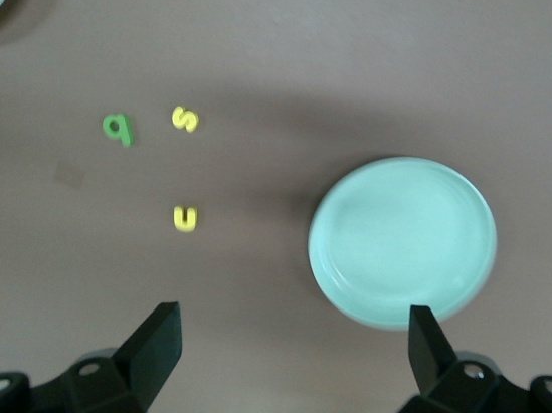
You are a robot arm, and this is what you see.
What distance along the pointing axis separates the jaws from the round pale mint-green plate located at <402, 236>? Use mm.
approximately 263mm
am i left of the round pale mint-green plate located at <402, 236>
yes
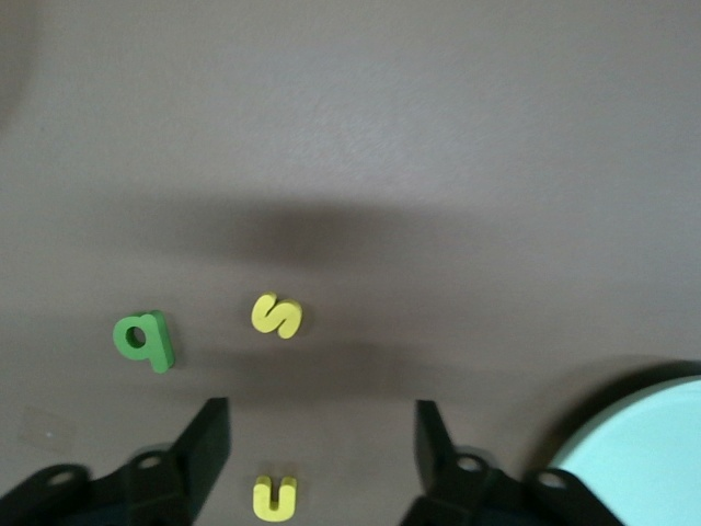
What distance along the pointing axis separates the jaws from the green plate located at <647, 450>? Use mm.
approximately 64mm
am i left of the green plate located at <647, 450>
yes
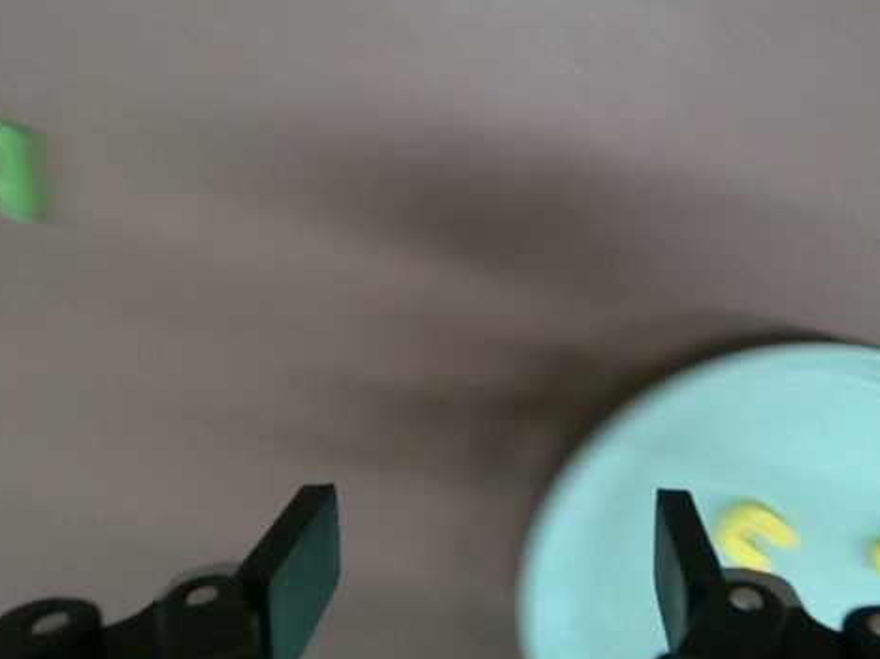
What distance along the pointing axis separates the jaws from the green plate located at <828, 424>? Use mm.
approximately 95mm
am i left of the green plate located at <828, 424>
yes
